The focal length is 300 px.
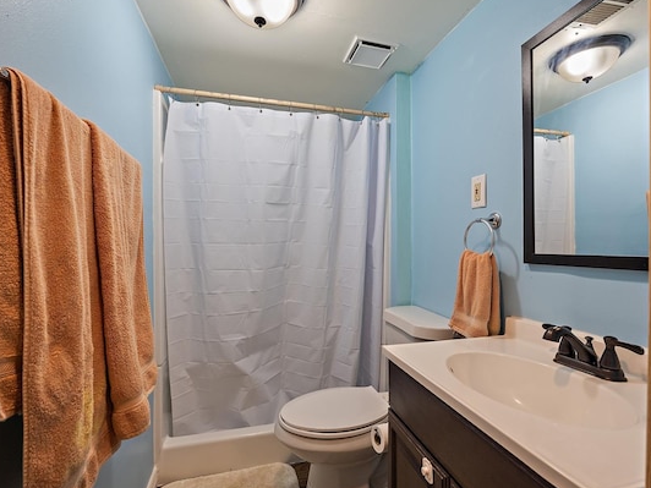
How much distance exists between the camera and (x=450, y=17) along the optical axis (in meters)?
1.29

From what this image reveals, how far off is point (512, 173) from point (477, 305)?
0.49 m

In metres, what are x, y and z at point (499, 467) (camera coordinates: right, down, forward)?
(0.30, 0.39, 0.51)

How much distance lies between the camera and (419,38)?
142 centimetres

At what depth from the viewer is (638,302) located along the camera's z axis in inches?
27.1

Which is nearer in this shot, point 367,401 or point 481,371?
point 481,371

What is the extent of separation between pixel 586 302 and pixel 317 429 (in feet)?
3.35

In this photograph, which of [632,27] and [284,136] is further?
[284,136]

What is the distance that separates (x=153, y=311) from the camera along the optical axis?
1.52 m

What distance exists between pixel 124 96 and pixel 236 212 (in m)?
0.67

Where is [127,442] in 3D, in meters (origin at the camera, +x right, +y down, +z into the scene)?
(-0.73, 0.73, 1.15)

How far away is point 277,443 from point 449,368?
49.0 inches

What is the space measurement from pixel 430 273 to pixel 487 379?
0.72 metres

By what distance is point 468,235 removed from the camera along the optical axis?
4.20 feet

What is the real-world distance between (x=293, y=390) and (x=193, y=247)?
973mm

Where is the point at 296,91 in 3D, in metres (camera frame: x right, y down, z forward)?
(-0.18, -0.99, 1.96)

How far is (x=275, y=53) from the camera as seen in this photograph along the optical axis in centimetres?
156

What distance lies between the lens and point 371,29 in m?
1.37

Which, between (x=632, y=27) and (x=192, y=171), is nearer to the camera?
(x=632, y=27)

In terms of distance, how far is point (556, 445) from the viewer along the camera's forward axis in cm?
45

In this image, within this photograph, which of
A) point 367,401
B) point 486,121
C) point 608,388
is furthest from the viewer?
point 367,401

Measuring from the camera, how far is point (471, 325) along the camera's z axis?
1.07m

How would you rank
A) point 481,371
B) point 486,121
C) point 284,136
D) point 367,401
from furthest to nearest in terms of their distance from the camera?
point 284,136 → point 367,401 → point 486,121 → point 481,371
